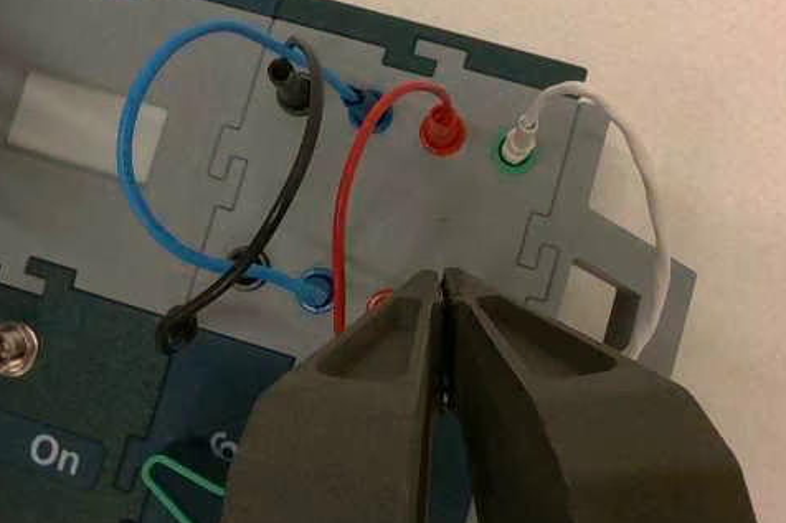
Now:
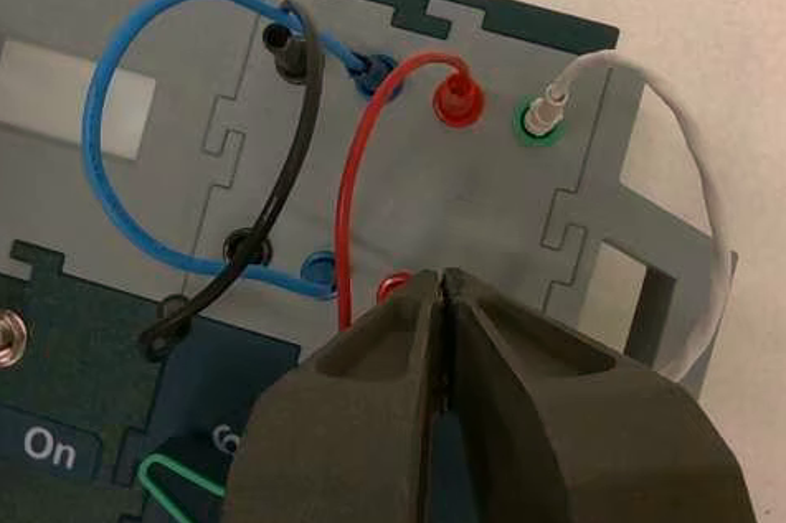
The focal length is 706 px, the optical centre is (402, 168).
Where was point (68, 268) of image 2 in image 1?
[79, 283]
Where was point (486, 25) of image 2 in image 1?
[468, 65]
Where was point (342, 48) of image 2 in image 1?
[339, 81]
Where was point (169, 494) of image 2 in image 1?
[170, 494]
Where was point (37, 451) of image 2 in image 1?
[42, 457]
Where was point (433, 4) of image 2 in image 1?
[420, 45]
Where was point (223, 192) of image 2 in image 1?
[226, 213]
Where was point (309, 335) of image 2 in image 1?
[304, 346]
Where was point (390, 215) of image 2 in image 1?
[379, 235]
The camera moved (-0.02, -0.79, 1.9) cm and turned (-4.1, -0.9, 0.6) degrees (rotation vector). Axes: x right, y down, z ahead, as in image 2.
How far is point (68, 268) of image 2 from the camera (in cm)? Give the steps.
Match in image 1: (79, 283)
Lens distortion: small
With the camera's turn undone = (79, 283) rotated by (4.1, 0.9, -0.6) degrees = (96, 234)
Parallax in y = 234 - 268 = -34 px
Pixels from centre = 234 - 168 = 66 px
Depth = (focal length × move down - pixels from centre × move ahead) / parallax = (706 × (-0.79) - 66 × 1.9) / (-34) = (-557.74 - 125.4) / (-34) = -683.14 / (-34) = 20.1 cm
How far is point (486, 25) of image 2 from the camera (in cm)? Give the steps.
Match in image 1: (468, 65)
Lens distortion: small
With the camera's turn undone = (468, 65) rotated by (4.1, 0.9, -0.6) degrees = (479, 12)
Parallax in y = 12 - 25 = -13 px
Pixels from centre = 12 - 168 = -156 px
Depth = (focal length × move down - pixels from centre × move ahead) / parallax = (706 × (-0.79) - (-156) × 1.9) / (-13) = (-557.74 - (-296.4)) / (-13) = -261.34 / (-13) = 20.1 cm
